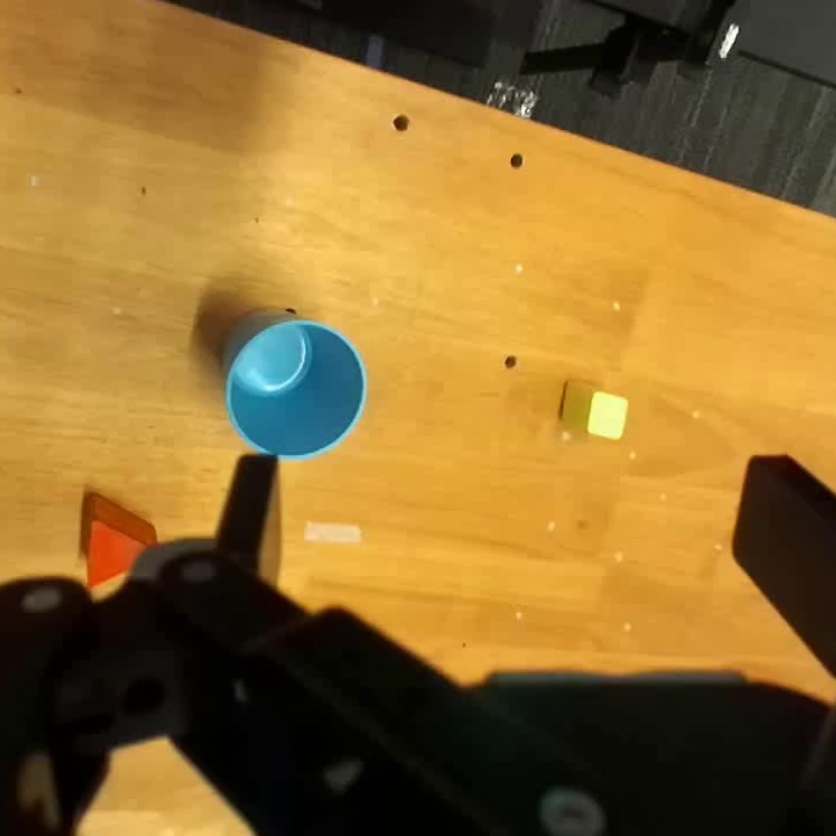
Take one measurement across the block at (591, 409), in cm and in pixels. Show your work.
Actual span ≈ 4.4 cm
Opposite edges: (562, 402), (624, 418)
Span in the image = √((624 - 562)² + (418 - 402)²) = 64 px
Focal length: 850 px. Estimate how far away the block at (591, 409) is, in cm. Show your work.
Distance = focal length × actual span / span in the image = 850 × 4.4 / 64 = 58.4 cm
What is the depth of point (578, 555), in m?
0.645
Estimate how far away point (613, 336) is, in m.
0.598
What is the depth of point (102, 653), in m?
0.108
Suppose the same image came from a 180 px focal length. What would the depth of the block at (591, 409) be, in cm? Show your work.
Distance = focal length × actual span / span in the image = 180 × 4.4 / 64 = 12.4 cm
